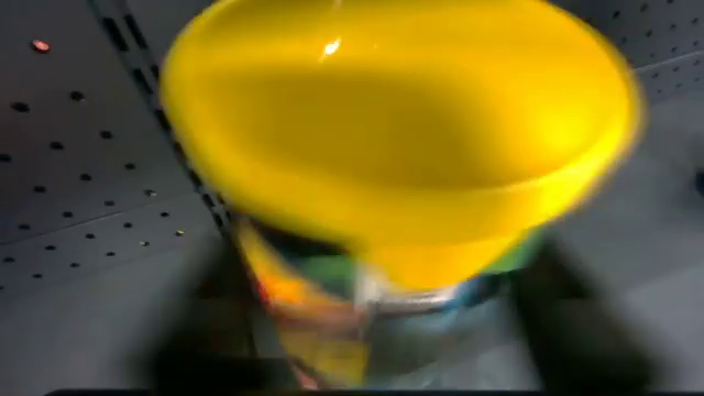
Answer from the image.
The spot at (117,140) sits 8.7in from the camera.
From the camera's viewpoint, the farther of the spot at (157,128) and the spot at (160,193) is the spot at (160,193).
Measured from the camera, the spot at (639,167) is 12.3in away.
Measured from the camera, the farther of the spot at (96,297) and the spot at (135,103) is the spot at (96,297).
